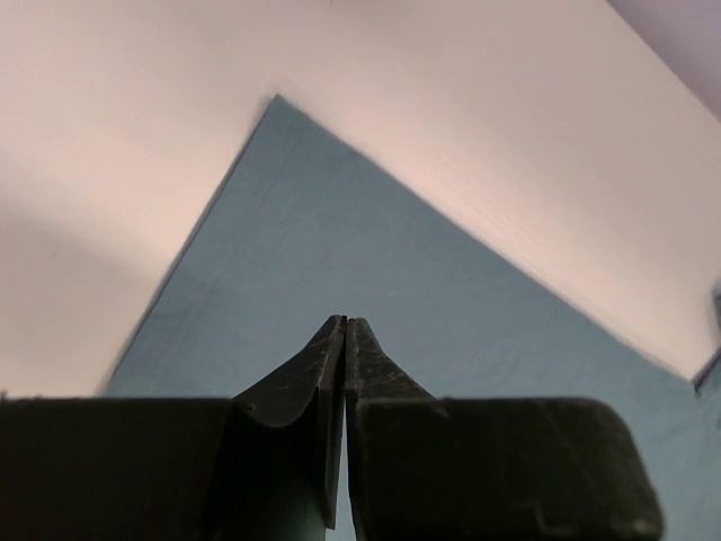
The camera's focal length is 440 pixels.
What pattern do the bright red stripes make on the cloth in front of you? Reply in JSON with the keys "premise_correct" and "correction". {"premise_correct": false, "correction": "The cloth has no bright red stripes; it is a plain, muted blue-grey."}
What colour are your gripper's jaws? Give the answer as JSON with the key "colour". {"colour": "black"}
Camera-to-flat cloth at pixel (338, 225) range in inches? 10.7 in
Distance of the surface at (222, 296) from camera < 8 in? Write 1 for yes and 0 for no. 0
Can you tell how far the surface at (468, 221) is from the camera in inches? 11.6 in
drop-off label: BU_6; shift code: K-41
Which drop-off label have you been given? The drop-off label I've been given is BU_6.
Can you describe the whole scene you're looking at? I'm looking at a plain blue-grey cloth lying on a pale, pinkish-white surface, with one of its corners pointing towards the top of the view. My dark gripper jaws reach in from the bottom edge and their tips meet over the cloth. A purplish area shows in the top right corner, and something dark is partly visible at the right edge.
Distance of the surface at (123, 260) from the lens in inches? 9.5 in
